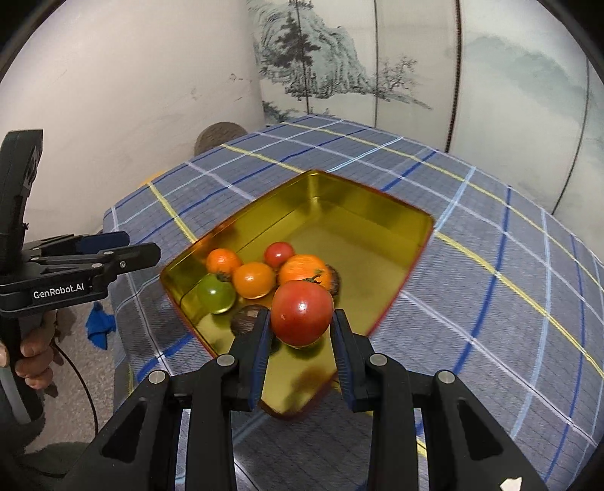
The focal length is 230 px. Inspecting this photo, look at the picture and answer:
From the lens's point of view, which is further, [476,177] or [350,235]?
[476,177]

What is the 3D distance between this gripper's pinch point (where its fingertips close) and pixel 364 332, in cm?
8.8

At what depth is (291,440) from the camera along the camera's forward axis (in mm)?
133

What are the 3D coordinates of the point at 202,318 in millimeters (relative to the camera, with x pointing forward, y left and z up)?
(211, 97, -62)

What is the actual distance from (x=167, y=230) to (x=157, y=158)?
1439 mm

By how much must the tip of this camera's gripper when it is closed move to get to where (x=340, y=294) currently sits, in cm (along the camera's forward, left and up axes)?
(9.1, -3.8, 0.0)

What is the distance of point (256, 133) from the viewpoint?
1.945 ft

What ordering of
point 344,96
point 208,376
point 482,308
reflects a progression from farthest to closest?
point 344,96
point 482,308
point 208,376

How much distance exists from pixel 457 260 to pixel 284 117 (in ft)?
5.42

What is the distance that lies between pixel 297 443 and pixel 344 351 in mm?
114

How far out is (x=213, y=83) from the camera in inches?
49.43

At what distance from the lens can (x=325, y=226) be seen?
28.6 centimetres

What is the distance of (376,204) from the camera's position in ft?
0.87

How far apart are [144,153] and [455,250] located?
175.7cm

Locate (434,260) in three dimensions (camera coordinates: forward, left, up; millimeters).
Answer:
(237, -156, -5)

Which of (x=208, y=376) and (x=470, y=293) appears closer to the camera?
(x=208, y=376)

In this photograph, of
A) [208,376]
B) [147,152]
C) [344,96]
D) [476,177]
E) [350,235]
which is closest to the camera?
[208,376]

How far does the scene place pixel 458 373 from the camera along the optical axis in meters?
0.15

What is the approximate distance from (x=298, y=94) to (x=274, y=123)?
40.3 cm

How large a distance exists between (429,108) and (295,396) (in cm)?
100.9

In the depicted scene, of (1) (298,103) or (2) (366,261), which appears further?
(1) (298,103)

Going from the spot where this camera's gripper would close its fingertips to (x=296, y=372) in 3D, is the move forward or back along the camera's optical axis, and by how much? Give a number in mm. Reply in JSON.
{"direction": "forward", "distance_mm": 43}

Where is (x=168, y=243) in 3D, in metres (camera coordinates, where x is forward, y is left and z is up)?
(0.294, 0.189, 0.018)

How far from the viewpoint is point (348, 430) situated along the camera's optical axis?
0.14 m

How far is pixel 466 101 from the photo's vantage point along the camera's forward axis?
0.51 metres

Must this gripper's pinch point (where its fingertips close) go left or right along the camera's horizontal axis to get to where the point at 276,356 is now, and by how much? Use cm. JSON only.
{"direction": "left", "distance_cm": 2.1}

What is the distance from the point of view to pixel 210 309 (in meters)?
0.20
